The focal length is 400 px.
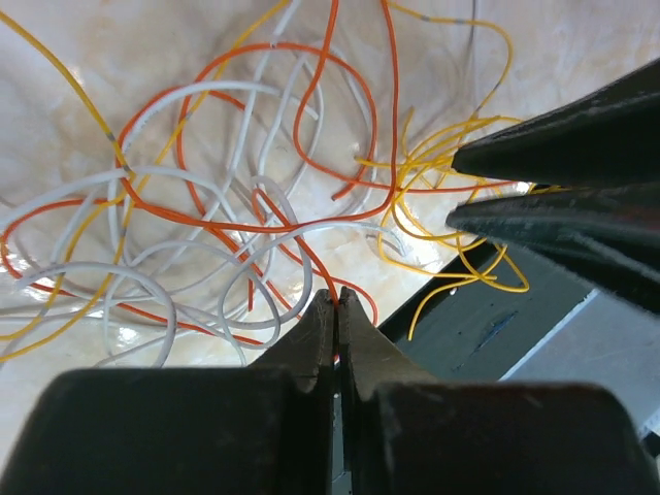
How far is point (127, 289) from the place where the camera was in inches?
6.67

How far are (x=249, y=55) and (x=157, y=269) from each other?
0.095 m

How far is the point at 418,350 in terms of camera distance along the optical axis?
0.880 feet

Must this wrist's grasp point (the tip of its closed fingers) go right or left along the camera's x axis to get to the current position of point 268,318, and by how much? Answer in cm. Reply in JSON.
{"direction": "left", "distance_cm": 3.5}

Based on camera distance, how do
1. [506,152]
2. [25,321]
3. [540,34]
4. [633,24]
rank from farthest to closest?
[633,24] → [540,34] → [25,321] → [506,152]

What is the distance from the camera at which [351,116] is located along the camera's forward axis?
181 millimetres

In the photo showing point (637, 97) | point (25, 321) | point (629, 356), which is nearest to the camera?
point (637, 97)

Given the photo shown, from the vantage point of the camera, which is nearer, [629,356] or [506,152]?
[506,152]

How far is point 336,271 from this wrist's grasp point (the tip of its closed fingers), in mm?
66

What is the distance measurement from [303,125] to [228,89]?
0.034 m

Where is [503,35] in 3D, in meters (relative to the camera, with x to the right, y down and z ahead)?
(0.084, -0.106, 0.199)

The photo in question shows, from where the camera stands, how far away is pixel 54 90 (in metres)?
0.131

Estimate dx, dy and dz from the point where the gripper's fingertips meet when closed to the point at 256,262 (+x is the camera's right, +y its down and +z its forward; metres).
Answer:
(-0.038, -0.012, 0.042)

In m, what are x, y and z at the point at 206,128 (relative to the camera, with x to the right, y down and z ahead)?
(-0.050, -0.047, 0.157)

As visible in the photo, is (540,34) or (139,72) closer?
(139,72)

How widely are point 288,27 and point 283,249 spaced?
0.310 ft

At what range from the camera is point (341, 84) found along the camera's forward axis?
0.568 ft

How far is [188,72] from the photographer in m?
0.146

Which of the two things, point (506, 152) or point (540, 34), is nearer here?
point (506, 152)

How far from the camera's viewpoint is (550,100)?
0.758 feet

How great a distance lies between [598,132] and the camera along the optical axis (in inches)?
4.60

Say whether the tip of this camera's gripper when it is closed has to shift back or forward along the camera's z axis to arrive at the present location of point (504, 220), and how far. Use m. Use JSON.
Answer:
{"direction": "back", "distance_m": 0.029}

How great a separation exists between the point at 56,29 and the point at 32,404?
15.0cm

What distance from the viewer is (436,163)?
0.210 m

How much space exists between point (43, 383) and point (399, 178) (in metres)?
0.186

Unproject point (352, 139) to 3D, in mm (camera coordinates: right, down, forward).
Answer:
(8, -50, 186)

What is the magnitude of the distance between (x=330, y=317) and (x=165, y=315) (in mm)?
102
